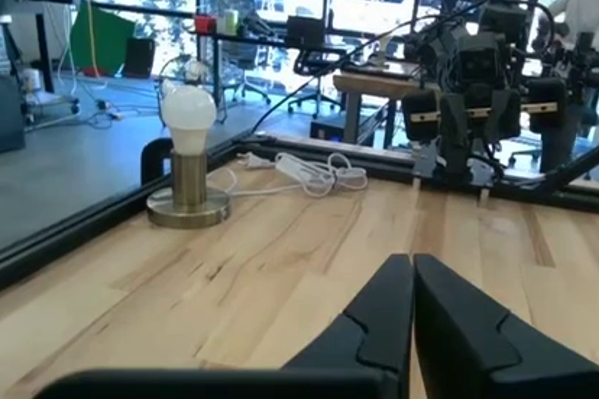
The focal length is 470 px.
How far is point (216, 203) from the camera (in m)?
0.573
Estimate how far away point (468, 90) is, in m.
0.556
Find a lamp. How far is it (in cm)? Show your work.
Pixel: (188, 206)
Endpoints: (188, 86), (188, 227)
Size in pixels = 227 - 86 = 141 px
Physical size ≈ 16.0 cm
Depth = focal length × physical size / size in pixels = 470 × 16.0 / 141 = 53.3 cm
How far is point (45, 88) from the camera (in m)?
4.100
